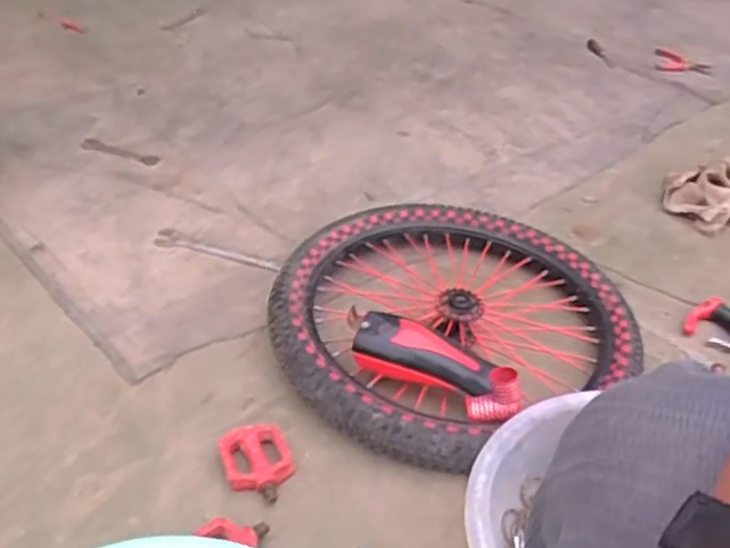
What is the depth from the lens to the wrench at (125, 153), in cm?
140.1
